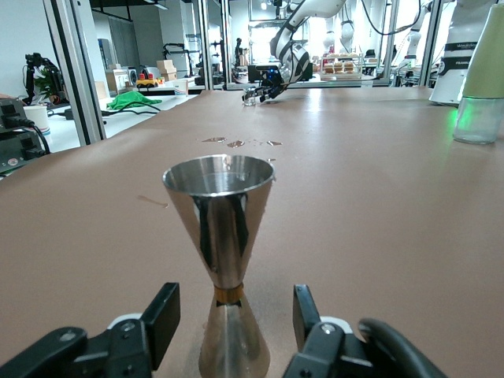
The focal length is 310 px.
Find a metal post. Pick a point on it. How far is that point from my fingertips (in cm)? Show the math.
Where the fingertips would meet: pixel (235, 307), depth ≈ 16.4 cm
Metal post: pixel (61, 12), depth ≈ 53.4 cm
Forward = object depth − fingertip depth = 53.4 − 16.4 = 37.0 cm
Right of the fingertips ≈ -32.9 cm
Down from the fingertips ≈ -38.0 cm
Total distance = √(forward² + right² + down²) = √(37.0² + (-32.9)² + (-38.0)²) = 62.4 cm
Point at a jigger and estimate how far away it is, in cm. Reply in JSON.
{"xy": [209, 213], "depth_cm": 11.3}
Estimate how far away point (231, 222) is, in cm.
11.7
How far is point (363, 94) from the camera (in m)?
1.349
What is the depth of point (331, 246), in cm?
28.6
